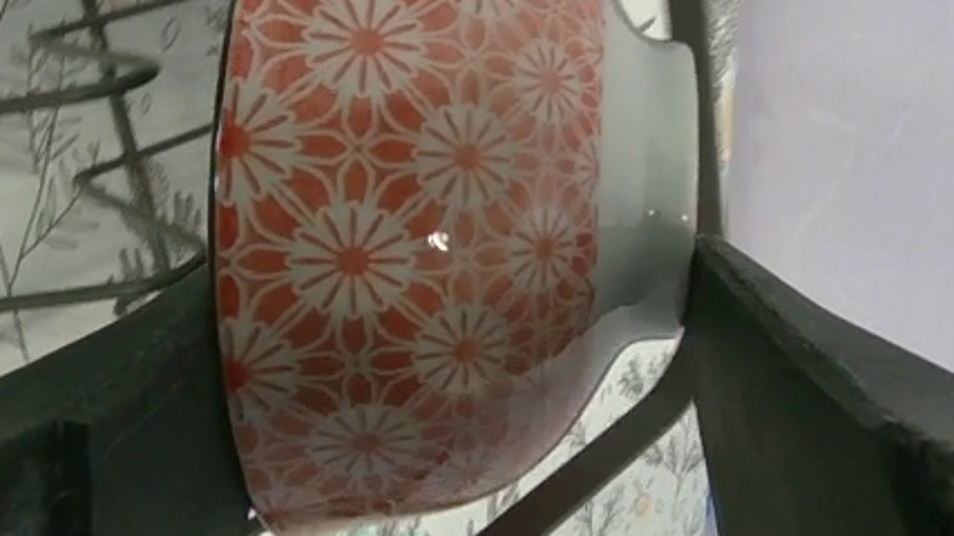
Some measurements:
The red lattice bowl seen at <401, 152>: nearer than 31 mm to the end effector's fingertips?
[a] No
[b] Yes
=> [a]
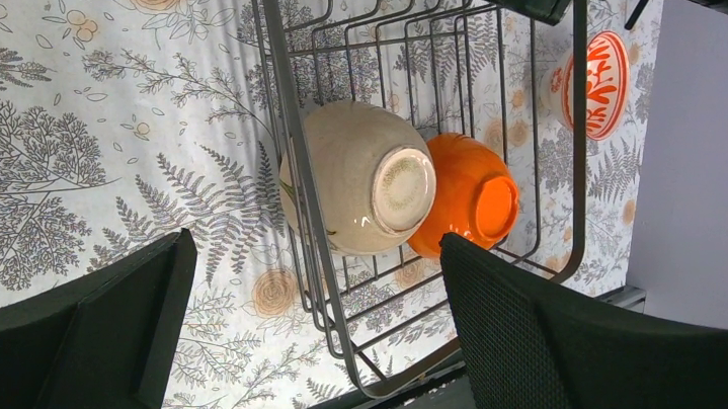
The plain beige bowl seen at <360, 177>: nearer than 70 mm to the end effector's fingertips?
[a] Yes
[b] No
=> [b]
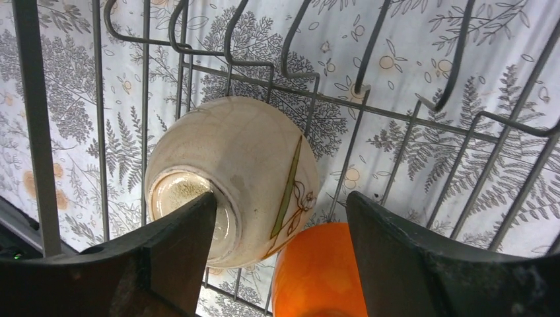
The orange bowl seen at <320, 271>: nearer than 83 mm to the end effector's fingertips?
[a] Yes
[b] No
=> [a]
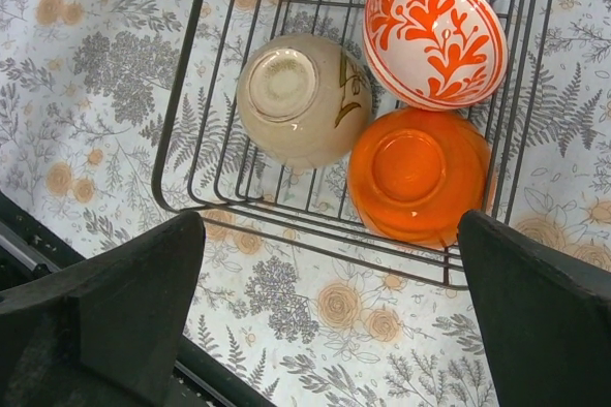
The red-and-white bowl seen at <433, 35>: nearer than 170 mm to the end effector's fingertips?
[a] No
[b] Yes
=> [a]
